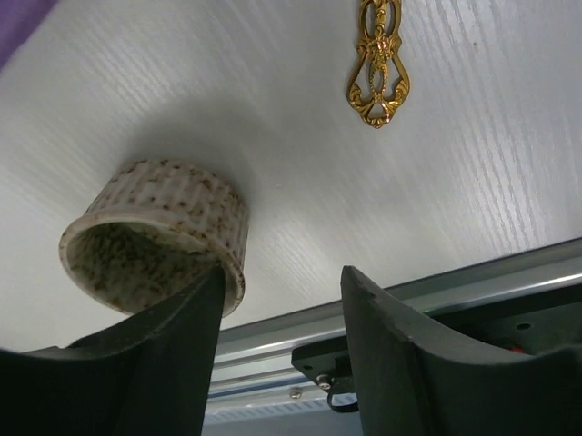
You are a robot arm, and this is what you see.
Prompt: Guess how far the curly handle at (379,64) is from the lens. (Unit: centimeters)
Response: About 11.2 centimeters.

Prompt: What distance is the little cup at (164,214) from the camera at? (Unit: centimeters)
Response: 11.8 centimeters from the camera.

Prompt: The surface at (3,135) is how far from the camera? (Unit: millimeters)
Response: I'd estimate 139 millimeters.

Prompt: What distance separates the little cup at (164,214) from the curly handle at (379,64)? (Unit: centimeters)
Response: About 8.5 centimeters apart.

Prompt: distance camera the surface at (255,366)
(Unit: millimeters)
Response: 283 millimeters.

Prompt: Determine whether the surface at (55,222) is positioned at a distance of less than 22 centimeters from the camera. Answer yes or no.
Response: Yes.

